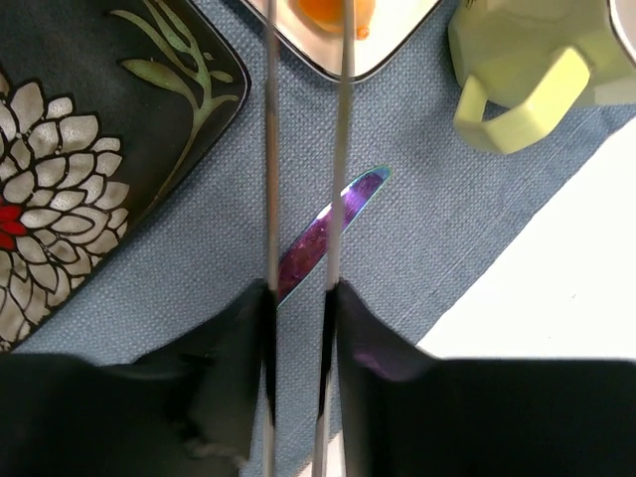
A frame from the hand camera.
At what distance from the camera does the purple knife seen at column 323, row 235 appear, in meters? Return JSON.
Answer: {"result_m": 0.225}
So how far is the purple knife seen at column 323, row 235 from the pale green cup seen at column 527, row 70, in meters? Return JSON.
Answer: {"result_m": 0.125}
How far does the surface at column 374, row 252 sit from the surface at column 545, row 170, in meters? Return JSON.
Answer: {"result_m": 0.120}
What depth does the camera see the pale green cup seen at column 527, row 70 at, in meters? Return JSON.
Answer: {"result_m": 0.155}
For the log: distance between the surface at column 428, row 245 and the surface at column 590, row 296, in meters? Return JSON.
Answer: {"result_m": 0.135}
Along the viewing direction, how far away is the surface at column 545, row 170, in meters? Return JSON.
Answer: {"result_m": 0.240}
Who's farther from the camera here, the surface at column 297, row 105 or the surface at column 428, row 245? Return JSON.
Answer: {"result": "surface at column 428, row 245"}
